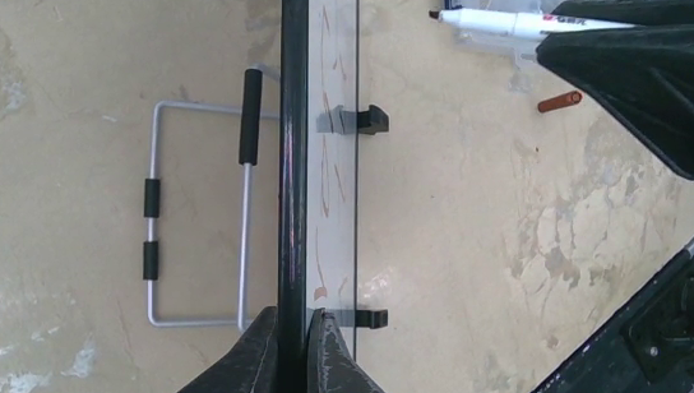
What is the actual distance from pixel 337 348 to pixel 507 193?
0.420m

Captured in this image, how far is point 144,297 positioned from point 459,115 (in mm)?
298

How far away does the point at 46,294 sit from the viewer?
339 millimetres

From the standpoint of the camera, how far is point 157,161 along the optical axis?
37.5 centimetres

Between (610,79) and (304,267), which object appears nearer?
(304,267)

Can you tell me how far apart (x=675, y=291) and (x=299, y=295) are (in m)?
0.578

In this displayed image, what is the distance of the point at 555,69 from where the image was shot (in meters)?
0.220

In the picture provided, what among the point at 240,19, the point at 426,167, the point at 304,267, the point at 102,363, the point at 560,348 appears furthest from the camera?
the point at 560,348

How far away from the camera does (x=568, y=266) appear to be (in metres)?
0.527

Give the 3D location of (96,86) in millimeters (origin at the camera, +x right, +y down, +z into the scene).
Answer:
(-167, -73, 362)

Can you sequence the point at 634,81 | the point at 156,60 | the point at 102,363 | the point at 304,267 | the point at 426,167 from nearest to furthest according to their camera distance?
1. the point at 304,267
2. the point at 634,81
3. the point at 102,363
4. the point at 156,60
5. the point at 426,167

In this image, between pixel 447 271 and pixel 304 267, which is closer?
pixel 304 267

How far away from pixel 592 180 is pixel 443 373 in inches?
9.65

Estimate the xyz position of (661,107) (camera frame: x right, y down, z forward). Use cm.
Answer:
(11.7, -3.3, 20.9)

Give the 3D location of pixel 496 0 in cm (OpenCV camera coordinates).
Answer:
(12.8, -16.7, 48.2)

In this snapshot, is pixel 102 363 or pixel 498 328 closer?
pixel 102 363

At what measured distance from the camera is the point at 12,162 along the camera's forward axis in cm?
33.7

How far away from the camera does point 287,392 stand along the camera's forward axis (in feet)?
0.365

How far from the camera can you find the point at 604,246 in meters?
0.549

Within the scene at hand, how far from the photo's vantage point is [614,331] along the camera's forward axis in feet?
1.780

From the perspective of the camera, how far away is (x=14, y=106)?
1.118ft

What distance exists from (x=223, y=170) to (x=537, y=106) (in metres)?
0.303
